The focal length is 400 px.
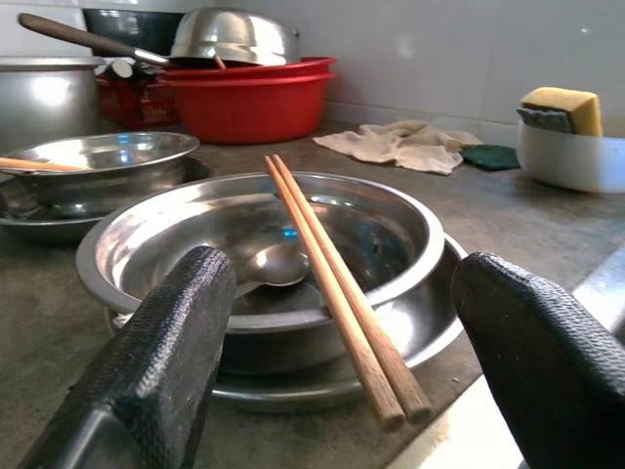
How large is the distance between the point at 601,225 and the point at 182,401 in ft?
1.138

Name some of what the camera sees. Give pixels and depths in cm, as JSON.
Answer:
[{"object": "spoon", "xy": [274, 264], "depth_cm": 23.8}]

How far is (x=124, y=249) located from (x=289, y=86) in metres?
0.414

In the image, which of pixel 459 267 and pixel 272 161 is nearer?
pixel 459 267

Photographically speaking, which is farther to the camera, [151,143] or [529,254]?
[151,143]

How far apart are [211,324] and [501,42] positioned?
0.543 meters

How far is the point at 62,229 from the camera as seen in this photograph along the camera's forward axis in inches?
10.24

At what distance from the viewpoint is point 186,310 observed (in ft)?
0.221

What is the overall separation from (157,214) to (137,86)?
577mm

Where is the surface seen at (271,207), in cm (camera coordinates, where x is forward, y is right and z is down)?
(25.2, -2.6, -1.4)

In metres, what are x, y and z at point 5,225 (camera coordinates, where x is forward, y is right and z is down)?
(0.259, -0.202, -0.003)

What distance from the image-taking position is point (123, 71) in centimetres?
62.4

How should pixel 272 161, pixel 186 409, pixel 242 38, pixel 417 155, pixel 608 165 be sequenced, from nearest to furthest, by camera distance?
pixel 186 409, pixel 272 161, pixel 608 165, pixel 417 155, pixel 242 38

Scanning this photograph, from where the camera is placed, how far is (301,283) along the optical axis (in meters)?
0.225

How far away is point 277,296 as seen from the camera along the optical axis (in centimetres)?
21.5

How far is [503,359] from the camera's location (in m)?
0.078

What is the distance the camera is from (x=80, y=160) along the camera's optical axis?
0.367 m

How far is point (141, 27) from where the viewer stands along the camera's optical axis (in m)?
0.860
